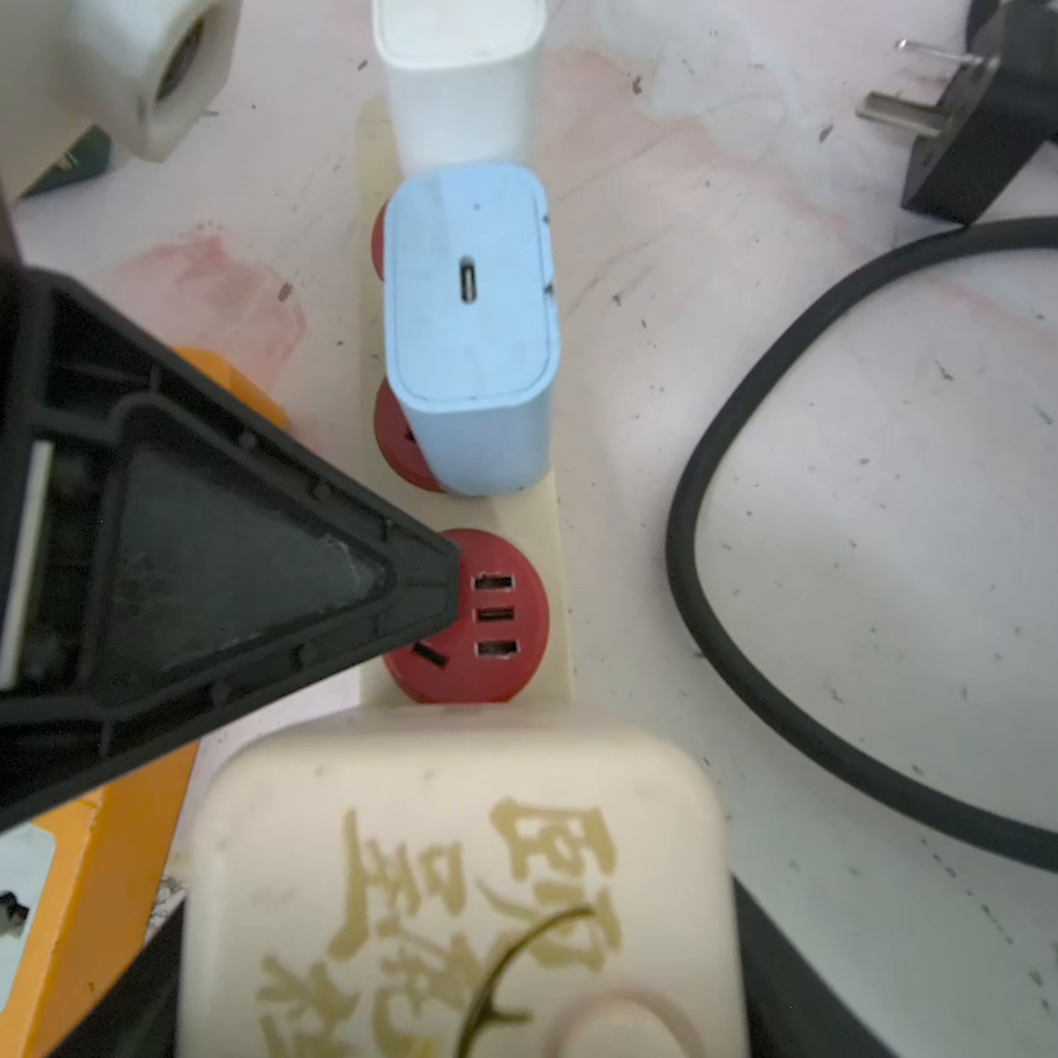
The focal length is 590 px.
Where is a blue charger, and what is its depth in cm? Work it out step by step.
Position in the image: (466, 236)
Endpoints: (385, 337), (557, 324)
Apparent size = √((557 - 385)² + (337 - 324)²) = 172 px
Actual size ≈ 3.3 cm
Distance from the camera = focal length · actual size / apparent size = 590 · 3.3 / 172 = 11.3 cm
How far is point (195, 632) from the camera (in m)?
0.088
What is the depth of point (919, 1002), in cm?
12.4
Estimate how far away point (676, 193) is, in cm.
18.0
